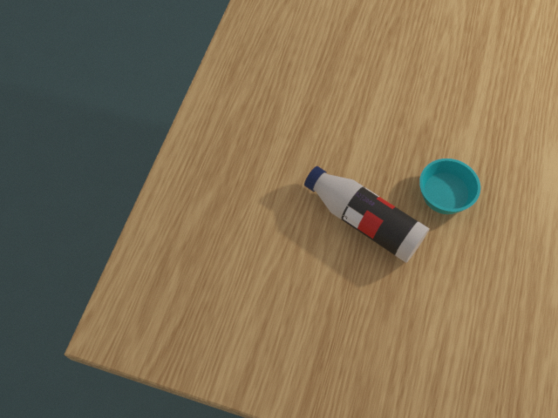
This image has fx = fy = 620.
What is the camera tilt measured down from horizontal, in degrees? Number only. 64
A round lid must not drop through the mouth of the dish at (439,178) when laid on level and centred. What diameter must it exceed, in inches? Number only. 3
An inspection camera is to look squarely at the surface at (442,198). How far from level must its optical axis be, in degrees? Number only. 90
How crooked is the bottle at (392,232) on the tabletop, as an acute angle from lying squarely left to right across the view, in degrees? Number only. 38
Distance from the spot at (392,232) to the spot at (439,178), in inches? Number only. 5
